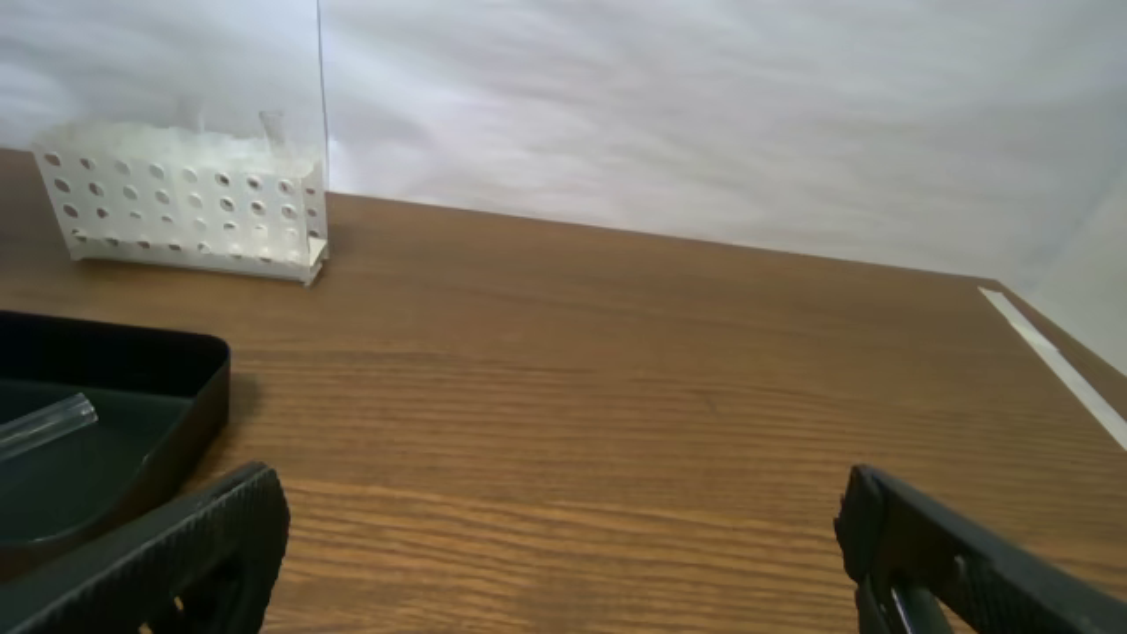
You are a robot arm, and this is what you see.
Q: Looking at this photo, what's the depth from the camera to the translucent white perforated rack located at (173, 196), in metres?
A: Approximately 0.408 metres.
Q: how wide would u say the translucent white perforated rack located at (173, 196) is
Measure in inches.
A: Approximately 3.9 inches.
